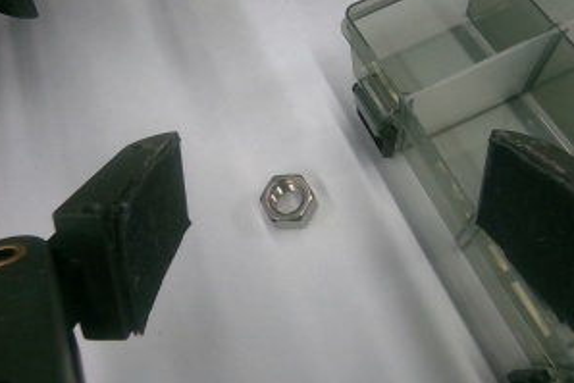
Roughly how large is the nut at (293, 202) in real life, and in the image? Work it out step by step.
Physical span ≈ 2.2 cm
Edges: (260, 202), (314, 202)
Span in pixels = 314 - 260 = 54 px
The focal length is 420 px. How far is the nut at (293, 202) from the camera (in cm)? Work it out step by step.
Distance = focal length · physical span / span in pixels = 420 · 2.2 / 54 = 17.1 cm
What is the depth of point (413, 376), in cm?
15.1
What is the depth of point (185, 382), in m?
0.16
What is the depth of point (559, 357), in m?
0.11
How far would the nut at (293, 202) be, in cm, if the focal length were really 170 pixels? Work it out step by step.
Distance = focal length · physical span / span in pixels = 170 · 2.2 / 54 = 6.9 cm
